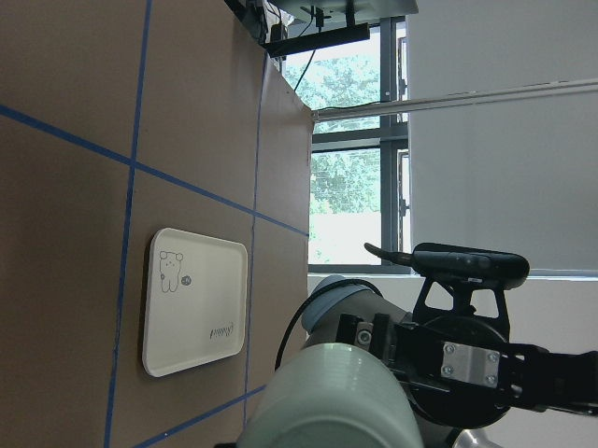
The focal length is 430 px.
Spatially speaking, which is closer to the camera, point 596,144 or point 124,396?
point 124,396

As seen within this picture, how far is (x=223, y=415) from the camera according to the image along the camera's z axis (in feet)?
2.745

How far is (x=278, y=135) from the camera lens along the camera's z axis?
3.698 feet

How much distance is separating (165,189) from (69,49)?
9.28 inches

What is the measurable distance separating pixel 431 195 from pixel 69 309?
83.08 inches

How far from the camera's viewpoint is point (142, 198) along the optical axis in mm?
628

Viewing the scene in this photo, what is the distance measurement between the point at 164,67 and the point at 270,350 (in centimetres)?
68.2

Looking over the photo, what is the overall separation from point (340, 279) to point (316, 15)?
844 millimetres

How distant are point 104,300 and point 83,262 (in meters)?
0.060

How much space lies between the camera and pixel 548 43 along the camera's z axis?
2206 millimetres

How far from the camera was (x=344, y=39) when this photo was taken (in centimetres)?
111.2

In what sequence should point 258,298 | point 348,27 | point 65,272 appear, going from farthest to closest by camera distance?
point 348,27 > point 258,298 > point 65,272

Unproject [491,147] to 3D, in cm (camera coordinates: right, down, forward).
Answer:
(100.1, -40.7, 226.0)

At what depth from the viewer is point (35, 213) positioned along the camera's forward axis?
18.32 inches

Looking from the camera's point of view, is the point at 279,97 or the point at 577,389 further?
the point at 279,97

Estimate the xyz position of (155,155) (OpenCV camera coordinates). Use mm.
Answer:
(-218, -107, 659)

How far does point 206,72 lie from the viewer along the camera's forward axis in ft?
2.615

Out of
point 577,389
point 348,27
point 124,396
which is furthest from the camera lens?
point 348,27

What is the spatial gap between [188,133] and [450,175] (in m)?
1.878

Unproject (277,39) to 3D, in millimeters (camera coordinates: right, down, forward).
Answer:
(-66, -557, 1295)

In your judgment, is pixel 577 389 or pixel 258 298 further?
pixel 258 298

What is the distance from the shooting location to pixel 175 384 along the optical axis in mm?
694

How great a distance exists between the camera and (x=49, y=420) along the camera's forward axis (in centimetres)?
47.8
